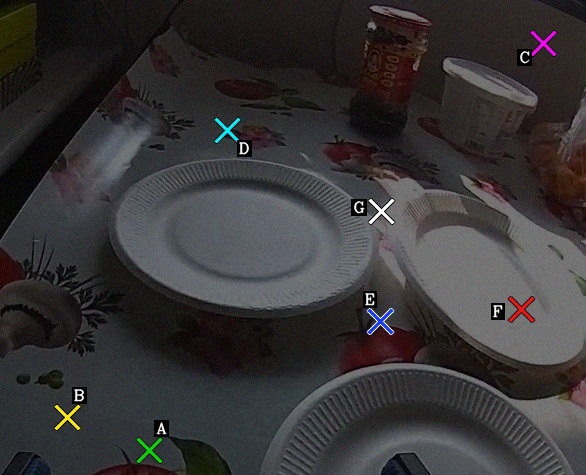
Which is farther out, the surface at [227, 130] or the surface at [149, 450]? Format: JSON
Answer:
{"estimate": "surface at [227, 130]"}
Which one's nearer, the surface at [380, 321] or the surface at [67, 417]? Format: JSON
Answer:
{"estimate": "surface at [67, 417]"}
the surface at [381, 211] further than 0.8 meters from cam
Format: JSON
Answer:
{"estimate": false}
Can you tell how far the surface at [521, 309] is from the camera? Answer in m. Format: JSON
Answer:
{"estimate_m": 0.345}
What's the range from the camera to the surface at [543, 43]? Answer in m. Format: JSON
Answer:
{"estimate_m": 0.683}
